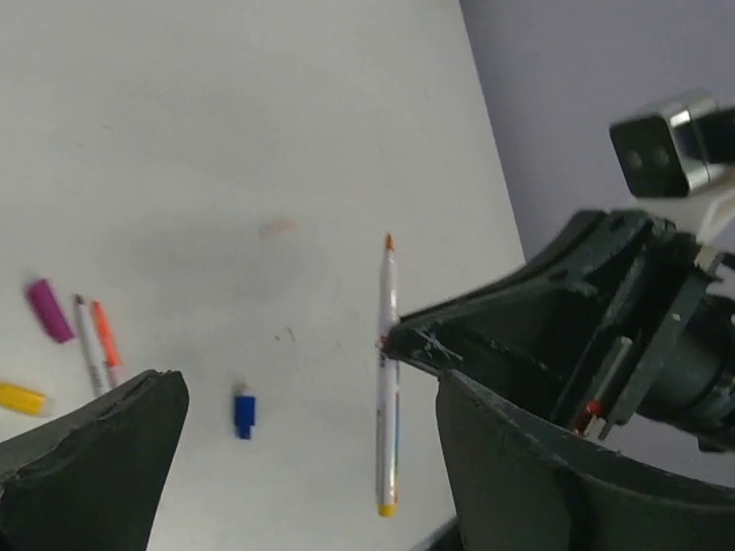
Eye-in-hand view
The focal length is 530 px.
Does nudging the white pen seen at (387, 372) toward the left edge of the picture mean closing in on the orange pen seen at (114, 362) sideways?
A) yes B) no

A

If I put my fingers on the right side of the orange pen seen at (114, 362), from the camera's view, are they between the orange pen seen at (114, 362) and the white pen seen at (387, 372)?
A) yes B) no

A

If this photo were rotated a quarter turn clockwise, which part would the purple cap seen at (41, 297) end up in, bottom or top?
A) bottom B) top

B

If the gripper slid straight sideways into the purple cap seen at (41, 297), which side of the purple cap seen at (41, 297), as the camera sees it, would take the hit, right or left?
A) left B) right

B

